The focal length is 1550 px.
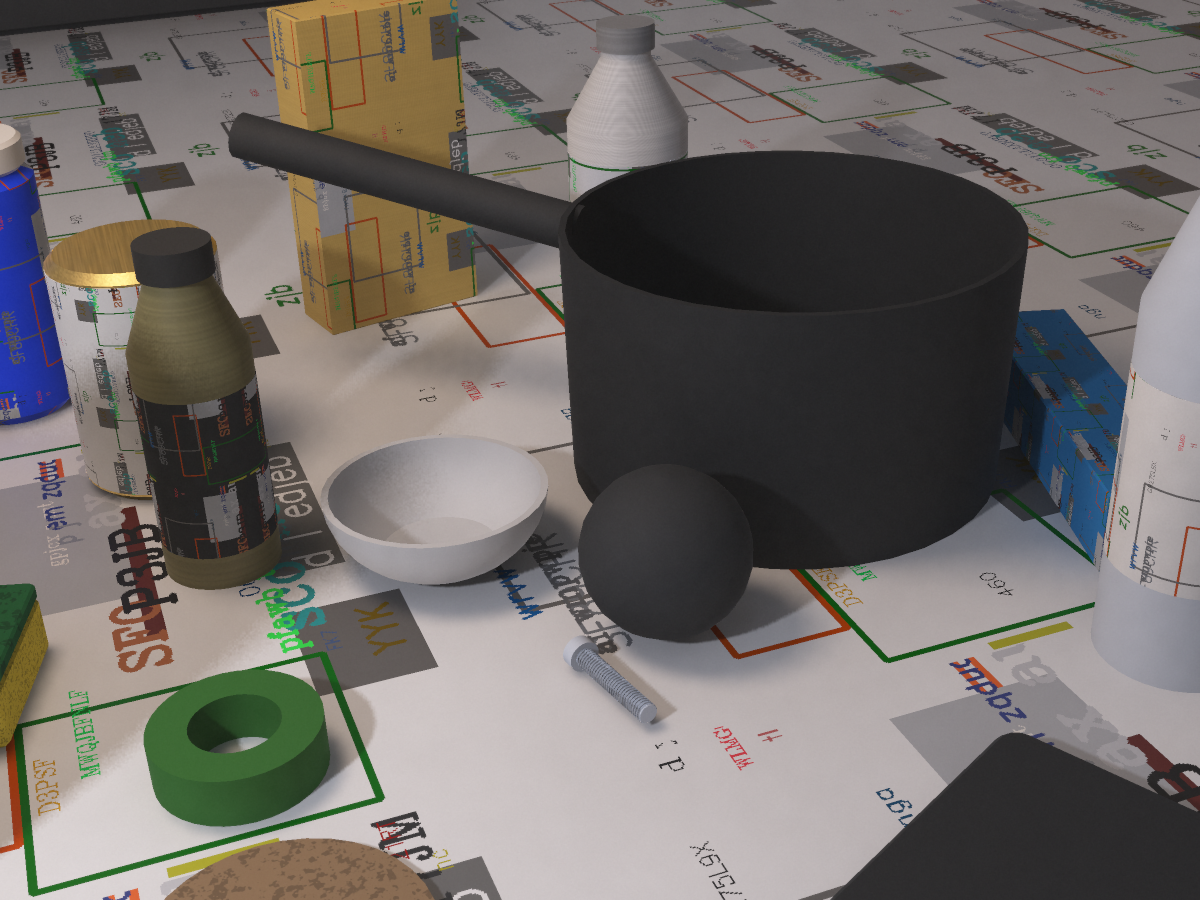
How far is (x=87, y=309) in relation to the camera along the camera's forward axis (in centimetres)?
65.7

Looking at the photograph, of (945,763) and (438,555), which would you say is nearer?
(945,763)

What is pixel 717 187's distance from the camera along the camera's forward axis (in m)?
0.759

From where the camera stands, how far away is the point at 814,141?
1142 mm

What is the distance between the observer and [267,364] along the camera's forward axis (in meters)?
0.829

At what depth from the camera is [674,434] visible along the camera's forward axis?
2.053ft

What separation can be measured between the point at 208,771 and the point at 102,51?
43.13 inches

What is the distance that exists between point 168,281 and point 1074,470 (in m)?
0.375

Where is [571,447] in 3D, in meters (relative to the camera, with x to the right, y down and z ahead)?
(-0.014, -0.001, 0.738)

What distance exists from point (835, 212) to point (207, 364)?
0.325 m

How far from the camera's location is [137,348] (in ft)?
1.953

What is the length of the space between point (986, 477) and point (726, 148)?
52.3cm

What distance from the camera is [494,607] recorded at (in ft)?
2.039

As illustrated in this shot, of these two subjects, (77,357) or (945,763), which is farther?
(77,357)

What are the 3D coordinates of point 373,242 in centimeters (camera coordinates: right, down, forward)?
(-12.4, -11.4, 85.0)

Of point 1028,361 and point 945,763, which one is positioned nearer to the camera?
point 945,763

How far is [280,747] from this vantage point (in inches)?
20.42
